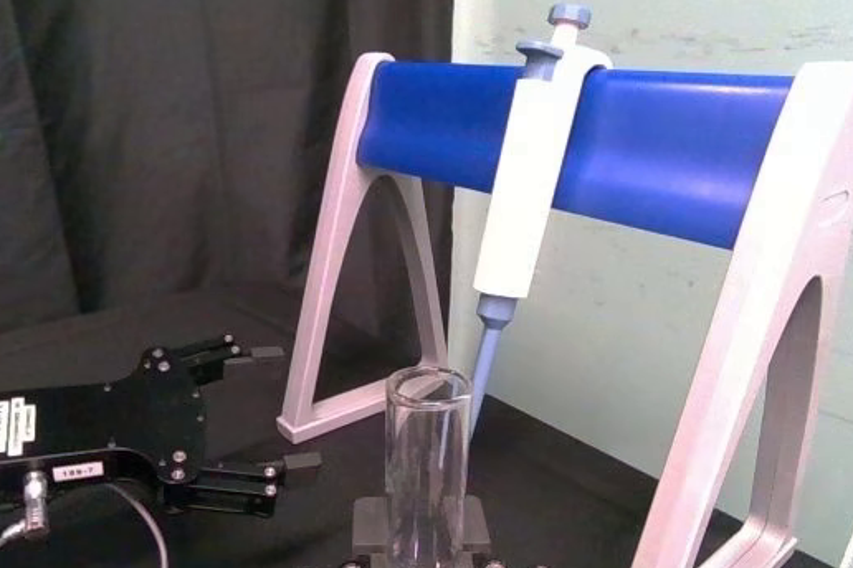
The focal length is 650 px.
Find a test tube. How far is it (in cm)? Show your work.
Pixel: (428, 400)
Edge pixels: (389, 507), (462, 507)
Size in pixels = 462 - 389 = 73 px
Real size ~ 1.6 cm
Distance from the camera = focal length * real size / size in pixels = 650 * 1.6 / 73 = 14.2 cm
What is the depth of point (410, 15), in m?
0.769
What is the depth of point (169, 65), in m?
0.667
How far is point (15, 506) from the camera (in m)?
0.309
